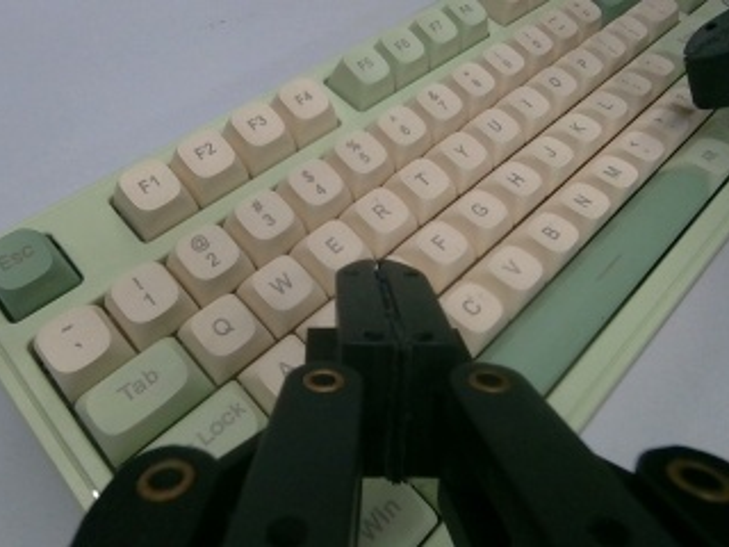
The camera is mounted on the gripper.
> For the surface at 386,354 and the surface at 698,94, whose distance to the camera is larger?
surface at 698,94
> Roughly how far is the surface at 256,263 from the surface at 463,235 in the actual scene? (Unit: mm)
61
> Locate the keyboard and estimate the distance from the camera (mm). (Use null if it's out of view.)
477,172, 162 mm
